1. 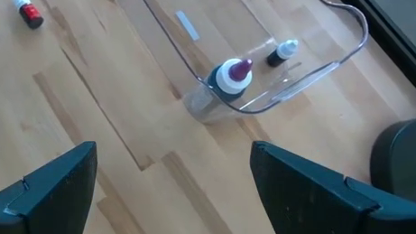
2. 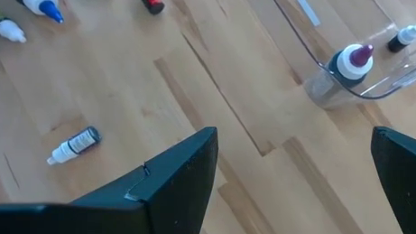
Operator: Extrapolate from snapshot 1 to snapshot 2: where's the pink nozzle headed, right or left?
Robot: right
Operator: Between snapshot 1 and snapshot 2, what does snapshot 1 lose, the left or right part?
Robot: left
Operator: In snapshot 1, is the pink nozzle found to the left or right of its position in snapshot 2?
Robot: left
